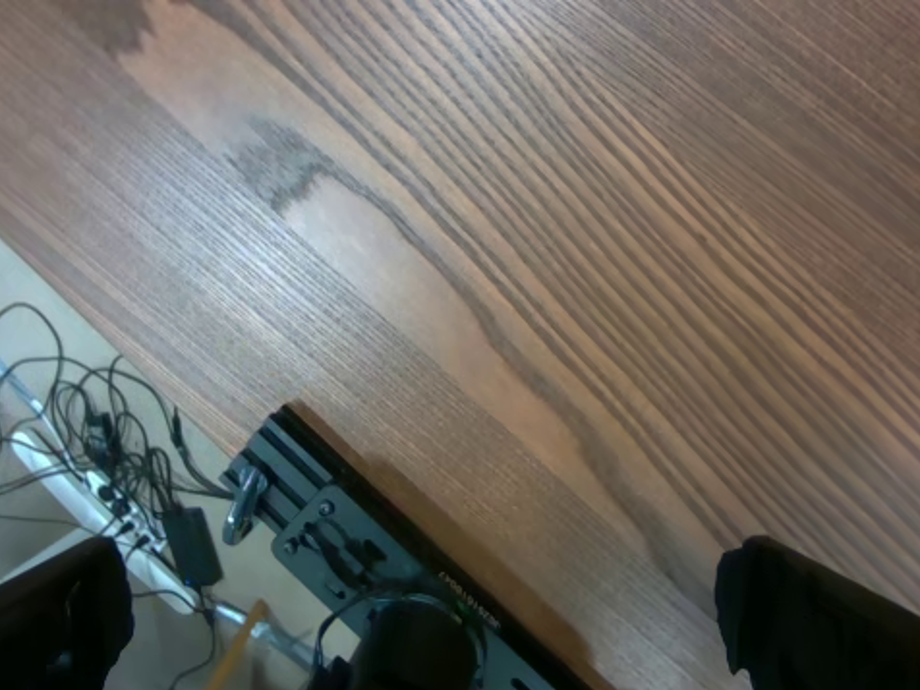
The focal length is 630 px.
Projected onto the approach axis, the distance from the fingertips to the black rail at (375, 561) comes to 7.5 inches.
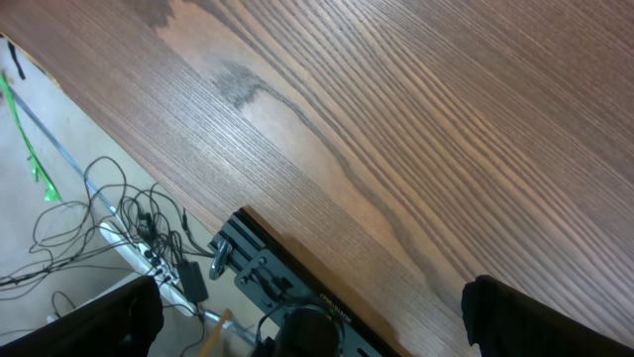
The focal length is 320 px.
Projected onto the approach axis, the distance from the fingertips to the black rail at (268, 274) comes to 7.7 inches.
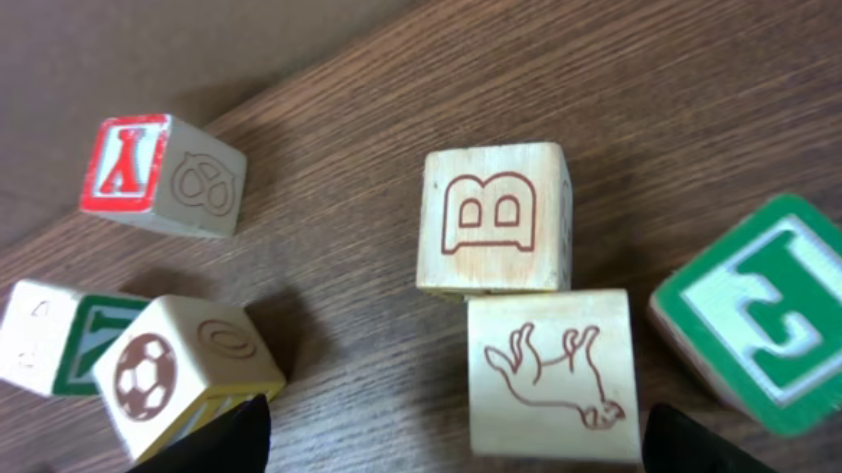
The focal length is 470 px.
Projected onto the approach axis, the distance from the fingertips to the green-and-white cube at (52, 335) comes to 1.4 inches.
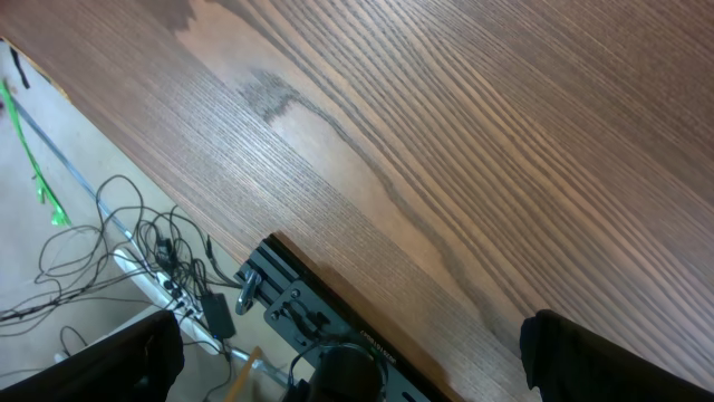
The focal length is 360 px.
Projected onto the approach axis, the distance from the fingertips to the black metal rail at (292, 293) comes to 8.1 inches.
